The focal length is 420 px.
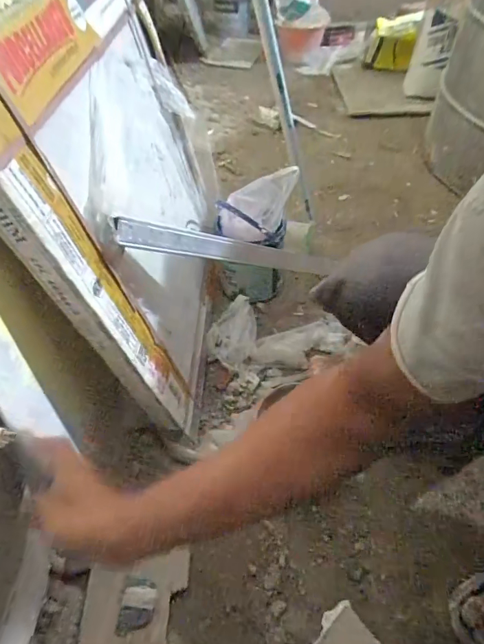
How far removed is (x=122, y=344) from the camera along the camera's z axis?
51.8cm

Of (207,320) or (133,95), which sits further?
(207,320)

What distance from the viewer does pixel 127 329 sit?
0.53 meters

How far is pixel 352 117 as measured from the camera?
1.61 metres

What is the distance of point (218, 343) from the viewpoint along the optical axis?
0.85 m

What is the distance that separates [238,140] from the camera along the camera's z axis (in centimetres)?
142.4

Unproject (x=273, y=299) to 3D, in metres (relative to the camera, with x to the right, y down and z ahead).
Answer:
(0.075, -0.052, 0.971)

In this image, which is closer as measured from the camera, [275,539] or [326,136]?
[275,539]

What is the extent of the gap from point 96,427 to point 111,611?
254 millimetres

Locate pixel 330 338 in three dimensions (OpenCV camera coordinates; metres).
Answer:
(0.188, 0.034, 0.889)

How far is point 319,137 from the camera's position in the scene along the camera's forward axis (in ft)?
4.82

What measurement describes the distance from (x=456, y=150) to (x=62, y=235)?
3.940 ft

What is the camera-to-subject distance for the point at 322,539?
2.135ft

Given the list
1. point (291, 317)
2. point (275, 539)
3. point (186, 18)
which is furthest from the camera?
point (186, 18)

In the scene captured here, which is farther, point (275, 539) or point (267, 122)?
point (267, 122)

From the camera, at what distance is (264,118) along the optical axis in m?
1.56

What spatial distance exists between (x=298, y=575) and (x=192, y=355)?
41.0cm

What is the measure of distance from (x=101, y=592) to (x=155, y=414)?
248mm

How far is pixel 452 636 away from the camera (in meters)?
0.55

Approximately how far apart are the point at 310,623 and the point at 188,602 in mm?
172

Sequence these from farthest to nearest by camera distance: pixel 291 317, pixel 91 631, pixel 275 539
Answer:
pixel 291 317, pixel 275 539, pixel 91 631

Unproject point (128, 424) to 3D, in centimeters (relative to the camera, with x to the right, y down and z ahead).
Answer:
(-18.4, 16.7, 67.9)

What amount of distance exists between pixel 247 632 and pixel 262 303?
0.60 meters
